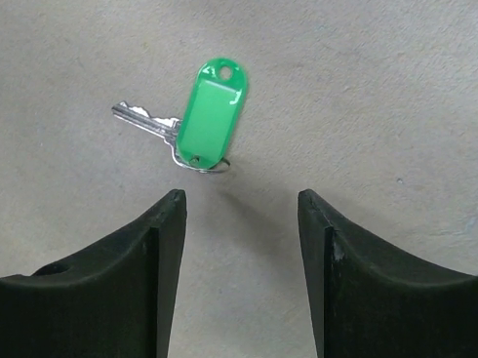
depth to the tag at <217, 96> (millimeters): 164
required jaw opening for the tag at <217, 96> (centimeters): 2.3
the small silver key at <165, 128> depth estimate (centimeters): 17.2
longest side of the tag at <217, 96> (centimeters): 4.9
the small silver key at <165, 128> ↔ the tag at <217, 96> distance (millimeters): 28
